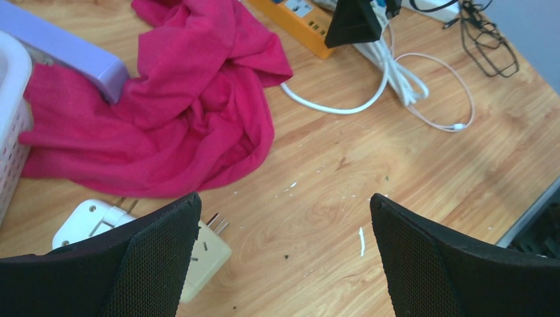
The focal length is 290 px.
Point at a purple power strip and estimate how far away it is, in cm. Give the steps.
Location: (53, 45)
Opposite edges: (51, 63), (69, 32)
Size in the image = √((69 - 51)² + (63 - 32)²) = 36 px
Actual size ≈ 3.5 cm
Distance from the camera = focal length × actual size / size in the image = 290 × 3.5 / 36 = 28.2 cm
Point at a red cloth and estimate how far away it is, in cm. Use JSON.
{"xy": [172, 143], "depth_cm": 29.6}
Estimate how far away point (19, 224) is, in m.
0.263
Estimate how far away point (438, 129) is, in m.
0.441
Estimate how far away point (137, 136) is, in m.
0.287
